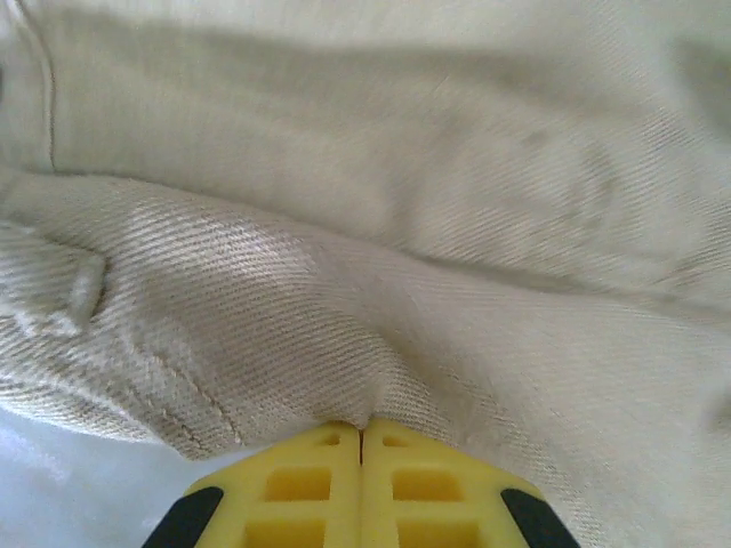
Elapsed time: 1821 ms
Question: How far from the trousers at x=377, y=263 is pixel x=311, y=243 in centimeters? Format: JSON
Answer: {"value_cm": 1.8}

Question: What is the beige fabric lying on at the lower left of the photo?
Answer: A pale, whitish surface

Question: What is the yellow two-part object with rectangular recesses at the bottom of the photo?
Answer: It is the pair of fingers of a gripper.

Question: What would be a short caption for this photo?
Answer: Gripper pinching beige fabric

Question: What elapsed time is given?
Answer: The elapsed time given is 1821 ms.

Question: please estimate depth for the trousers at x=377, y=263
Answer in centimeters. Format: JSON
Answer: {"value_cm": 10.8}

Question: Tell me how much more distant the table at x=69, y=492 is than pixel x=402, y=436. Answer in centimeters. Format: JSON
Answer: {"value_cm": 2.9}

